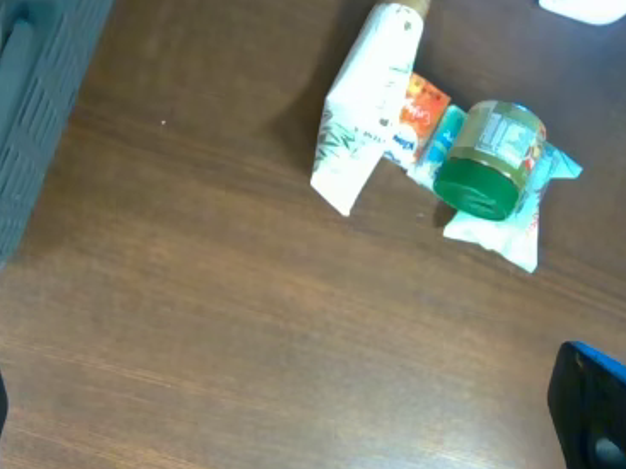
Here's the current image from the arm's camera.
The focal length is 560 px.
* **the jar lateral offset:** 169 mm right
